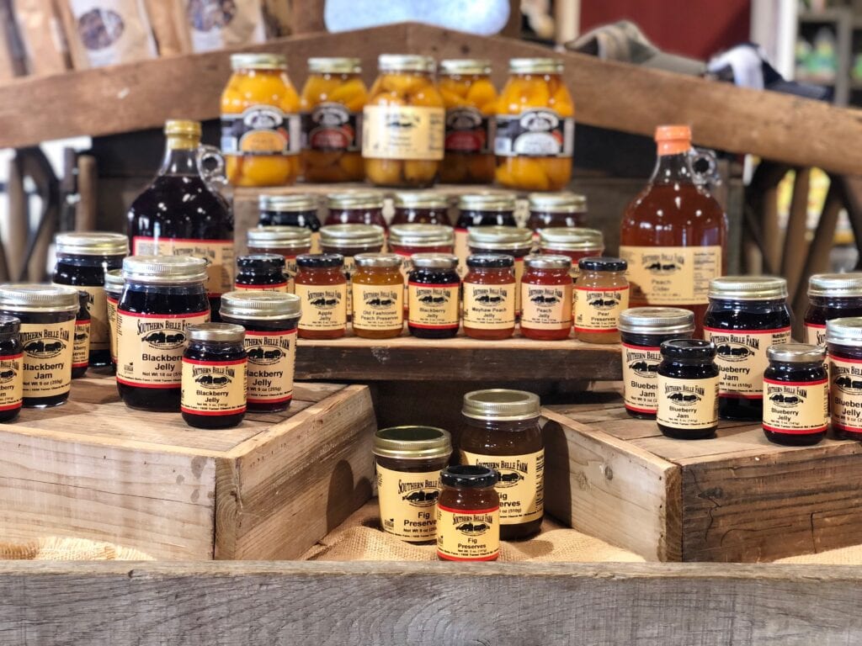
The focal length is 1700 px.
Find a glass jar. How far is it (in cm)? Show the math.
Pixel: (157, 326)
Edges: (142, 409), (170, 256)
Apparent size = sqrt((170 - 142)^2 + (409 - 256)^2) = 156 px
Actual size ≈ 14.1 cm
Depth = focal length * actual size / apparent size = 1700 * 14.1 / 156 = 153.7 cm
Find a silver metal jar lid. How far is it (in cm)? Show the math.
Pixel: (501, 405)
Edges: (464, 404), (540, 405)
Apparent size = sqrt((540 - 464)^2 + (405 - 404)^2) = 76 px
Actual size ≈ 6.9 cm
Depth = focal length * actual size / apparent size = 1700 * 6.9 / 76 = 154.3 cm
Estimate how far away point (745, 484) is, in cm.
148.3
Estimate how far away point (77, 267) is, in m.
1.70
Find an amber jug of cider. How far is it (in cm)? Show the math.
Pixel: (673, 232)
Edges: (673, 126), (697, 336)
Apparent size = sqrt((697 - 673)^2 + (336 - 126)^2) = 211 px
Actual size ≈ 22.6 cm
Depth = focal length * actual size / apparent size = 1700 * 22.6 / 211 = 182.1 cm
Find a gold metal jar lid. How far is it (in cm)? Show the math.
Pixel: (165, 270)
Edges: (122, 269), (206, 271)
Apparent size = sqrt((206 - 122)^2 + (271 - 269)^2) = 84 px
Actual size ≈ 7.6 cm
Depth = focal length * actual size / apparent size = 1700 * 7.6 / 84 = 153.8 cm
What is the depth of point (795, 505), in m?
1.51
